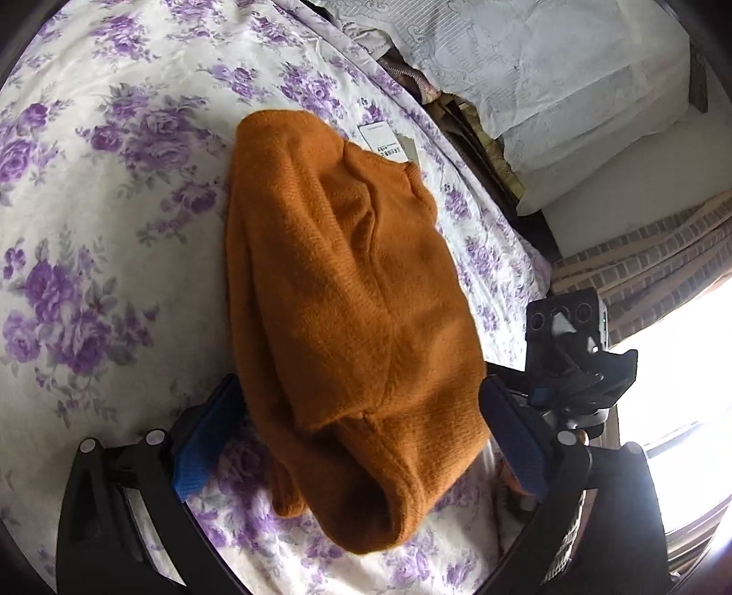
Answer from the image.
1. How far does the camera sit from the spot at pixel (x=592, y=329)? No need to be exact.
18 centimetres.
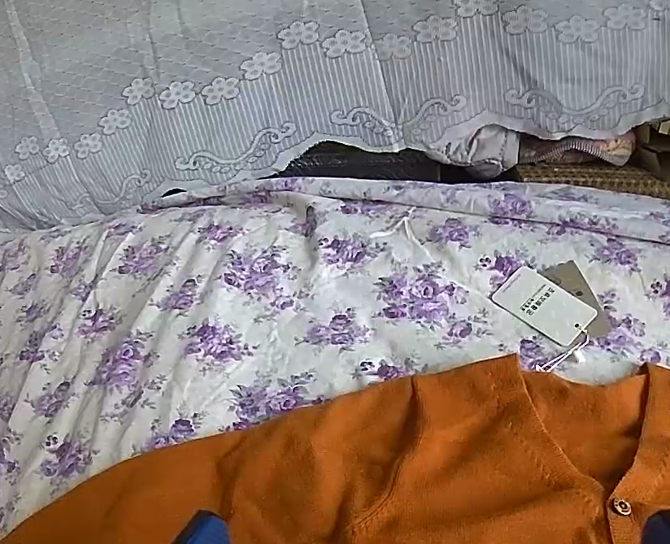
2. How far does the camera sit from the spot at pixel (x=250, y=485)? No need to be exact.
29 centimetres.
